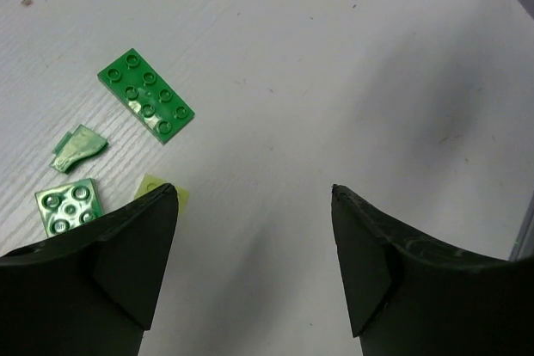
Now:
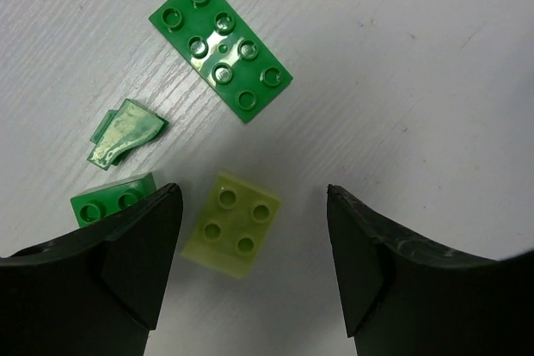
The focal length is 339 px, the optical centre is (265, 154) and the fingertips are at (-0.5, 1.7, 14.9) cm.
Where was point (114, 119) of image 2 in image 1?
[71, 137]
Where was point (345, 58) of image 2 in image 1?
[228, 102]
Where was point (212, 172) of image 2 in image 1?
[139, 177]
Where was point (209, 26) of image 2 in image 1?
[139, 80]
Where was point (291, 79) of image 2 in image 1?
[193, 114]
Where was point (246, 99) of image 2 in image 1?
[164, 126]
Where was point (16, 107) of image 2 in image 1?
out of view
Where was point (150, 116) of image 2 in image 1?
[97, 136]
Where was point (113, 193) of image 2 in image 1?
[68, 189]
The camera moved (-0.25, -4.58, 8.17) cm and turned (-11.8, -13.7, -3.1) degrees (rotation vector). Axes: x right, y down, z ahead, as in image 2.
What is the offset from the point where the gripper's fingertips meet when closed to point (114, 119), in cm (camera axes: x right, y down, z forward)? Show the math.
In image 1: (71, 137)
Lens distortion: small
Corrected for the turn = (71, 137) rotated by (11.8, 13.7, 3.1) degrees = (166, 62)
Parallax in y = 62 − 119 = -57 px
Pixels from centre = 62 − 154 = -92 px
Depth = (focal length × move down − pixels from centre × move ahead) ÷ parallax = (339 × (-4.58) − (-92) × 8.17) ÷ (-57) = (-1552.62 − (-751.64)) ÷ (-57) = -800.98 ÷ (-57) = 14.1 cm
Right of the camera = (x − centre x) × depth ÷ focal length = (114 − 265) × 14.1 ÷ 339 = -6.3 cm
Down from the camera = (y − centre y) × depth ÷ focal length = (119 − 154) × 14.1 ÷ 339 = -1.5 cm
From the fingertips = (right, down, depth) − fingertips = (-6.3, -1.5, 14.1) − (-0.5, 1.7, 14.9) = (-5.8, -3.2, -0.8) cm
Between the fingers? no
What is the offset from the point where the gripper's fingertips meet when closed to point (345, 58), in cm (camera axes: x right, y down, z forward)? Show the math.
In image 1: (228, 102)
Lens distortion: small
Corrected for the turn = (228, 102) rotated by (11.8, 13.7, 3.1) degrees = (315, 27)
Parallax in y = 27 − 58 = -31 px
Pixels from centre = 27 − 154 = -127 px
Depth = (focal length × move down − pixels from centre × move ahead) ÷ parallax = (339 × (-4.58) − (-127) × 8.17) ÷ (-31) = (-1552.62 − (-1037.59)) ÷ (-31) = -515.03 ÷ (-31) = 16.6 cm
Right of the camera = (x − centre x) × depth ÷ focal length = (345 − 265) × 16.6 ÷ 339 = 3.9 cm
Down from the camera = (y − centre y) × depth ÷ focal length = (58 − 154) × 16.6 ÷ 339 = -4.7 cm
From the fingertips = (right, down, depth) − fingertips = (3.9, -4.7, 16.6) − (-0.5, 1.7, 14.9) = (4.4, -6.4, 1.7) cm
Between the fingers? no
